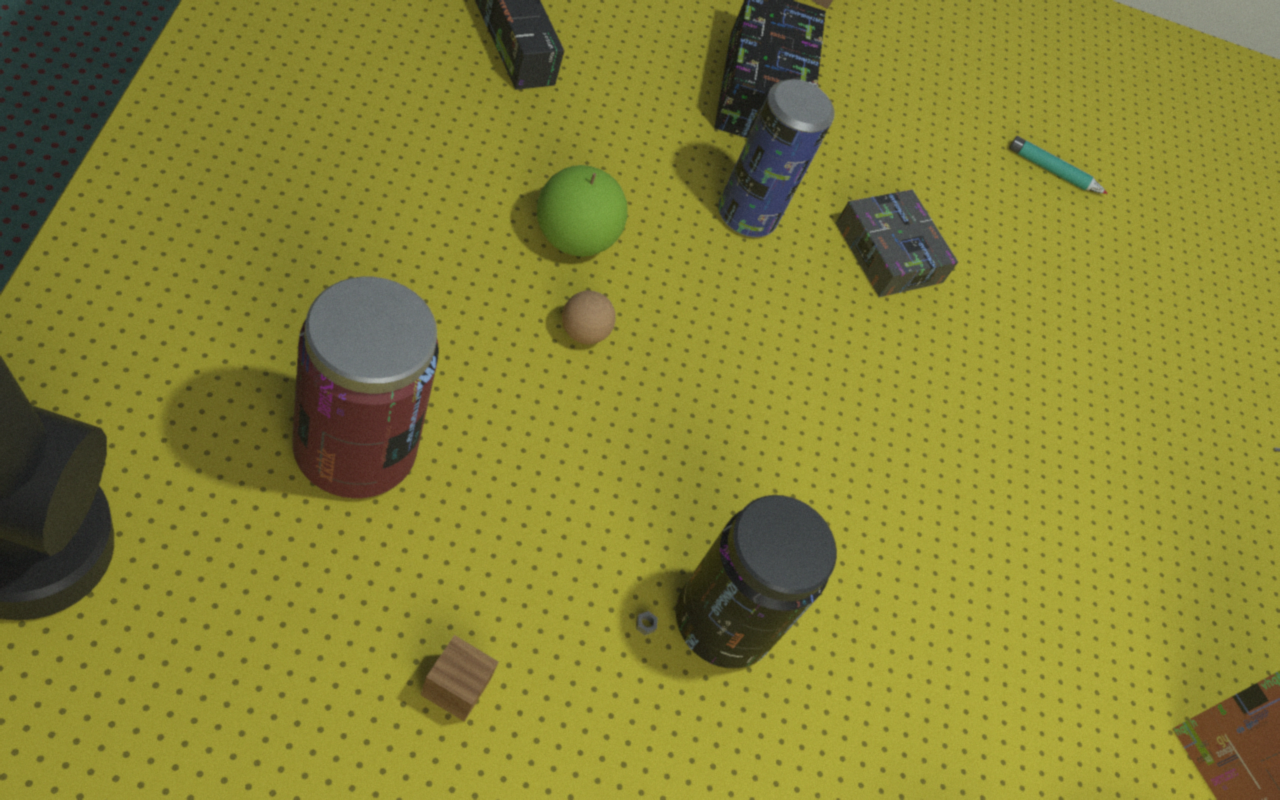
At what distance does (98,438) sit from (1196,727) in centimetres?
73.9

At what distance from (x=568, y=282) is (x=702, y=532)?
226mm

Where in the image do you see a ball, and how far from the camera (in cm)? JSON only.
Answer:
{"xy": [588, 317], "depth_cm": 93.8}

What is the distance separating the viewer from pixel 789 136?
38.07 inches

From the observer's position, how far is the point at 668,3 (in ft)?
3.931

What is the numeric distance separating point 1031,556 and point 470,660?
440 millimetres

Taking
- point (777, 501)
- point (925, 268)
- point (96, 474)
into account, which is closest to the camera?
point (96, 474)

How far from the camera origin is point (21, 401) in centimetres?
62.4

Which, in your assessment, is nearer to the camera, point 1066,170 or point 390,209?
point 390,209

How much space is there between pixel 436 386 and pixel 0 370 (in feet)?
1.182

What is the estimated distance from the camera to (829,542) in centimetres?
78.1

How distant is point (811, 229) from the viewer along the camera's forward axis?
1091 mm

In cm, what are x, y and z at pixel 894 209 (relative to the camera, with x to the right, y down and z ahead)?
(21.4, -16.0, 108.5)

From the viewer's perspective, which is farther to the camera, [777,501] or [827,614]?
[827,614]

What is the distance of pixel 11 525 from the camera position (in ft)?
2.210

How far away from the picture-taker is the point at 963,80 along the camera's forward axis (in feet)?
4.094

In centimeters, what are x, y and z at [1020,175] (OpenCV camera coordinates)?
(35.2, -20.8, 119.5)

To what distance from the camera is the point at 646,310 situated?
1000 mm
